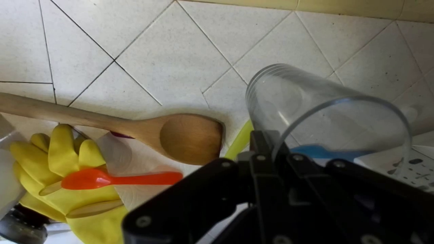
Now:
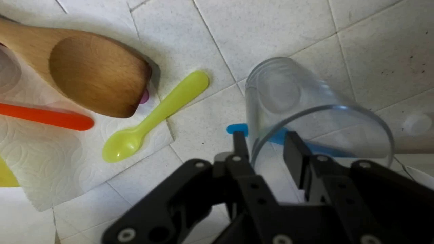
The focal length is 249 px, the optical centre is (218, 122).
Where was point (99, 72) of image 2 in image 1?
[189, 137]
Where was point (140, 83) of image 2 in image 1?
[217, 137]
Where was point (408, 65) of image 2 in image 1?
[386, 78]
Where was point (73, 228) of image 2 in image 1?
out of view
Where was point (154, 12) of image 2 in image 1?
[217, 90]
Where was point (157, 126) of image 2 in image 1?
hidden
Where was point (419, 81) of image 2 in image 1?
[397, 86]
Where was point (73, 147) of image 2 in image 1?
hidden
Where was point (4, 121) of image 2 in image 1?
[130, 189]
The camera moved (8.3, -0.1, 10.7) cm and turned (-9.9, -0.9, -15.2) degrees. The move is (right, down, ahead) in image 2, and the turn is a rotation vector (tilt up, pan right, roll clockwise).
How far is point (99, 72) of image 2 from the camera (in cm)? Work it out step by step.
In image 1: (189, 137)
Lens distortion: small
Corrected for the turn = (189, 137) rotated by (9.9, 0.9, 15.2) degrees = (196, 87)
Shift in x = 196 - 99 = 97 px
Pixels from centre = 196 - 218 = -22 px
Depth = (focal length · move right - pixels from centre · move ahead) / shift = (249 · 8.3 - (-22) · 10.7) / 97 = (2066.7 - (-235.4)) / 97 = 2302.1 / 97 = 23.7 cm
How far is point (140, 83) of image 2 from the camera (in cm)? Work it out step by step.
In image 1: (217, 137)
Lens distortion: small
Corrected for the turn = (217, 137) rotated by (9.9, 0.9, 15.2) degrees = (223, 94)
Shift in x = 223 - 140 = 83 px
Pixels from centre = 223 - 218 = 5 px
Depth = (focal length · move right - pixels from centre · move ahead) / shift = (249 · 8.3 - 5 · 10.7) / 83 = (2066.7 - 53.5) / 83 = 2013.2 / 83 = 24.3 cm
